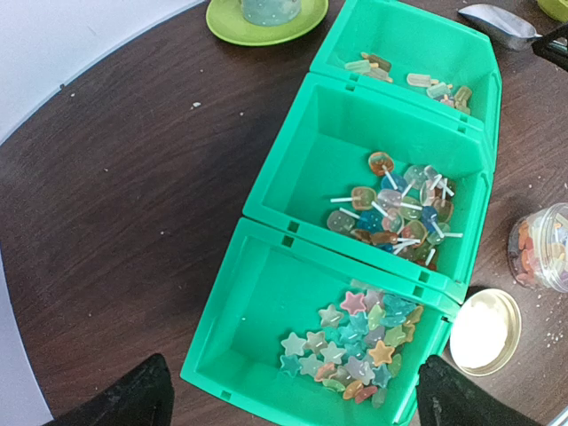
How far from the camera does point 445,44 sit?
233mm

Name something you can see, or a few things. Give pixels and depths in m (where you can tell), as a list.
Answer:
- clear jar (541, 248)
- green plastic bin (266, 293): 0.256 m
- round tan lid (484, 331): 0.236 m

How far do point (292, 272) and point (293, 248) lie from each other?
0.077 m

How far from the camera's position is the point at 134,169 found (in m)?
0.290

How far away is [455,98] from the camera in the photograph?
0.883 feet

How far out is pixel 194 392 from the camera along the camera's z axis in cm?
24.6

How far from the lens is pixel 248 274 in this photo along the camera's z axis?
228 mm

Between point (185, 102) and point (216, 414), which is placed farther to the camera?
point (185, 102)

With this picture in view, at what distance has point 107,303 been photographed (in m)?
0.267

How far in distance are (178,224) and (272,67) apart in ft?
0.643

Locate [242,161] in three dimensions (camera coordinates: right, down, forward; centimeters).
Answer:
(-4.7, -5.8, 28.2)

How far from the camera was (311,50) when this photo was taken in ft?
0.991

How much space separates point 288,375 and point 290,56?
326mm

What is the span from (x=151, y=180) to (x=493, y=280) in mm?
361

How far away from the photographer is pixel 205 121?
0.962 feet

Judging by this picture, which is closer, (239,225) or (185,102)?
(239,225)

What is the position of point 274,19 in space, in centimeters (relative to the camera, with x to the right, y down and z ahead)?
(-2.0, -23.7, 29.6)

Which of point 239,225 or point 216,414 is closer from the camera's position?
point 239,225
